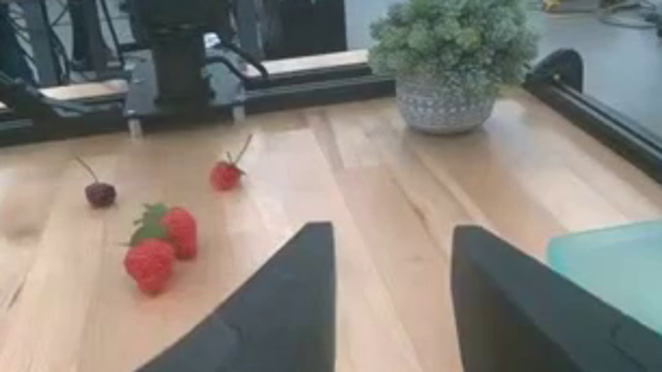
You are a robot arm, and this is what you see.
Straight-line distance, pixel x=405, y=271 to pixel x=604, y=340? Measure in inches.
15.7
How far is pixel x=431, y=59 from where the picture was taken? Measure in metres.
0.602
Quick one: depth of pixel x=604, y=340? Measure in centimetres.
7.1
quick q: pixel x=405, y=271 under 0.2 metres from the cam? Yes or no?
no
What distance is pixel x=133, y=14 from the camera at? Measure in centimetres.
67.4
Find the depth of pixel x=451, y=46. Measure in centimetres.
59.4
